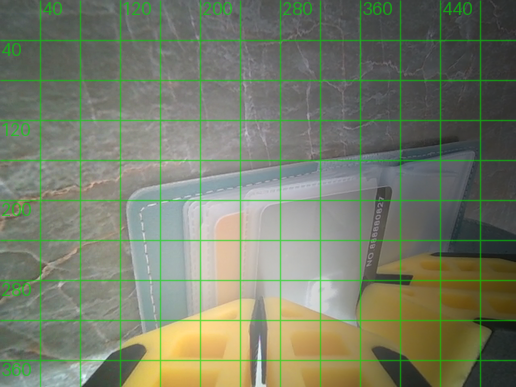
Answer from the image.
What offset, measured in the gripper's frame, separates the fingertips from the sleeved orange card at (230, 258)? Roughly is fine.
left: 0.01 meters, up: 0.02 meters, forward: 0.00 meters
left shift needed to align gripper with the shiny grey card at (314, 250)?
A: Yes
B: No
B
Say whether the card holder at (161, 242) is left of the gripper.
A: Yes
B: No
A
